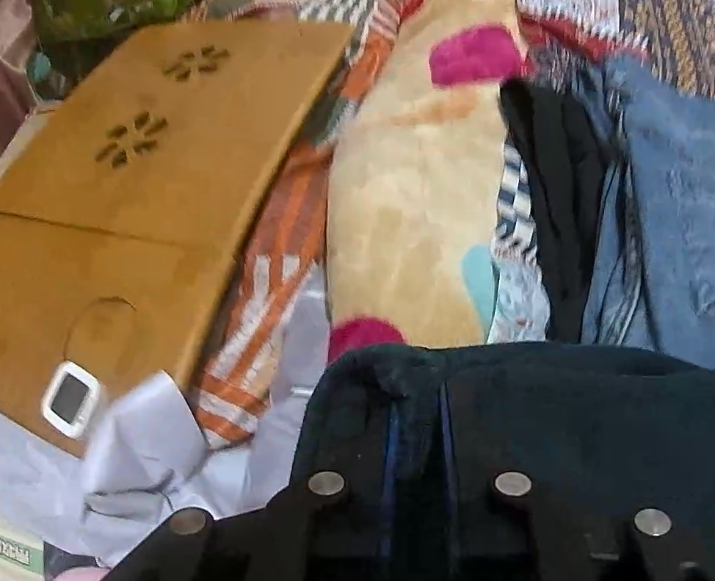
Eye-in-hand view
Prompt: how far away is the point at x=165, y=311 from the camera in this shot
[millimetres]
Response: 278 millimetres from the camera.

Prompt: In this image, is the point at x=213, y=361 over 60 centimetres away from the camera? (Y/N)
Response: N

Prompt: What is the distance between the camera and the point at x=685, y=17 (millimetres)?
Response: About 371 millimetres from the camera.

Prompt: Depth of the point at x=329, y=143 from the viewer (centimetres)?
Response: 43.1 centimetres, roughly.

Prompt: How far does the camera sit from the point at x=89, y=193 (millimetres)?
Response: 341 millimetres.

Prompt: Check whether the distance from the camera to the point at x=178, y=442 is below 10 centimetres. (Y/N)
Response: N

